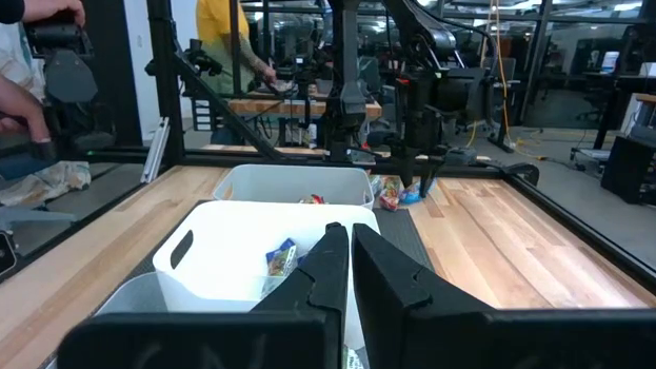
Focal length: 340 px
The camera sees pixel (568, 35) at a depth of 393.2 cm.
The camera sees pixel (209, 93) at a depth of 70.6 cm.
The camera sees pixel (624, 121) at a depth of 319.2 cm.
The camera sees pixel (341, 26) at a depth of 66.1 cm.
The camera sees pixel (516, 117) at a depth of 442.7 cm.
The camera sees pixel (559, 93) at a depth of 433.5 cm.
